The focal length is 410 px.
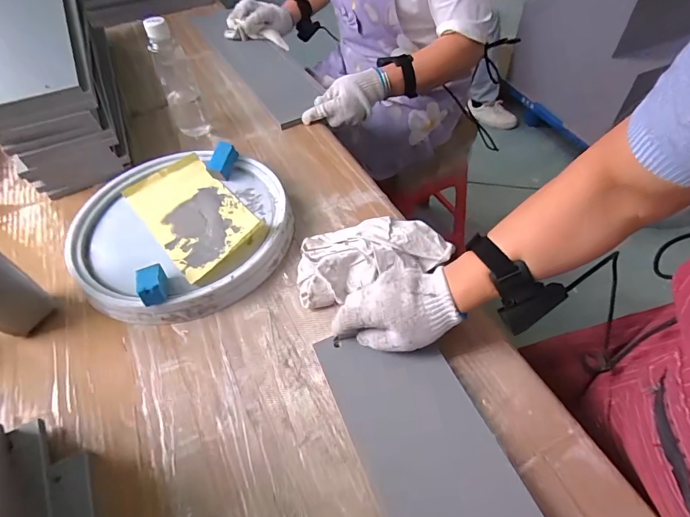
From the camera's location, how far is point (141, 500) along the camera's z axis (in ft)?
1.34

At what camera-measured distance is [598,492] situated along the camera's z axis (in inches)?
14.38

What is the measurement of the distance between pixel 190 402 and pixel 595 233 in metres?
0.45

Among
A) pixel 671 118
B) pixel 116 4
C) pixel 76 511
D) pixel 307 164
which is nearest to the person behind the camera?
pixel 671 118

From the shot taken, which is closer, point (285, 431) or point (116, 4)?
point (285, 431)

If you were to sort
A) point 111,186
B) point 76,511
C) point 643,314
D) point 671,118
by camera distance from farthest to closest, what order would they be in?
1. point 111,186
2. point 643,314
3. point 76,511
4. point 671,118

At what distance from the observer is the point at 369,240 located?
513 mm

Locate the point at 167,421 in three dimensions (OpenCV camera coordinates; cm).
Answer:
(-18.8, 17.4, 45.1)

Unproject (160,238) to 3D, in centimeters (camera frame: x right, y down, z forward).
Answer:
(-26.0, -2.9, 59.9)

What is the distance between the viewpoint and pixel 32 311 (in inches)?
20.60

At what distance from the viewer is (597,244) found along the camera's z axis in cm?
36.3

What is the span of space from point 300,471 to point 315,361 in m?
0.12

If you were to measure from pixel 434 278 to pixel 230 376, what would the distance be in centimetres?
25.4

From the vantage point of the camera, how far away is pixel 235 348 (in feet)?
1.62

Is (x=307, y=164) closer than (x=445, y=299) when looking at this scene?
No

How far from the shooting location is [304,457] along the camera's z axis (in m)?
0.41

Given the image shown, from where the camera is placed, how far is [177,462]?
427mm

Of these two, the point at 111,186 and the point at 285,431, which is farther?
the point at 111,186

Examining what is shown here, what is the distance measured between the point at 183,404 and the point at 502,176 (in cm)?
185.3

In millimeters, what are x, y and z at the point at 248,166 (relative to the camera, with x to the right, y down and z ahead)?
(-153, -150, 673)

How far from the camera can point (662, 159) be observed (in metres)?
0.27

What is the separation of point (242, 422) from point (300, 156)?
1.519 ft

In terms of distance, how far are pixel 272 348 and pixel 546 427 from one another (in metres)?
0.31
